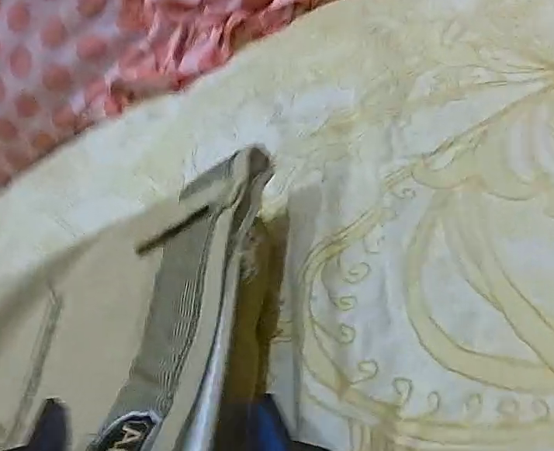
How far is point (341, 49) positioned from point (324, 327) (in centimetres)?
17.1

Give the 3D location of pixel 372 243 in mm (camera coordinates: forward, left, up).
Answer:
(154, -31, -5)

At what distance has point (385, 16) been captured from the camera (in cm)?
25.4

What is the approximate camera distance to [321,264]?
6.13 inches

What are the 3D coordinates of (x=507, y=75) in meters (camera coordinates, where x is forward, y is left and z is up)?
(0.173, -0.097, 0.062)

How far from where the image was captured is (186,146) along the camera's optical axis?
0.884 ft

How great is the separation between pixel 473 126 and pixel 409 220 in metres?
0.049

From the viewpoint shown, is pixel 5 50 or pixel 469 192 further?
pixel 5 50

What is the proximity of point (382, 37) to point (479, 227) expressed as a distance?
14.2 centimetres

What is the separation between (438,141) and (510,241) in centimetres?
5.5

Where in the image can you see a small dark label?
(125, 449)

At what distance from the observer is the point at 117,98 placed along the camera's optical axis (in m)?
0.383

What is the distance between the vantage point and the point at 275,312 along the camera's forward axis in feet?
0.499

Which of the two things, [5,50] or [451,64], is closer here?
[451,64]

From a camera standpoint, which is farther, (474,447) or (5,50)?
(5,50)

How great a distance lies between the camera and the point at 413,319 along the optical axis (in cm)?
12.9

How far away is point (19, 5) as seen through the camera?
36.7 centimetres

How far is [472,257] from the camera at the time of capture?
13.2cm
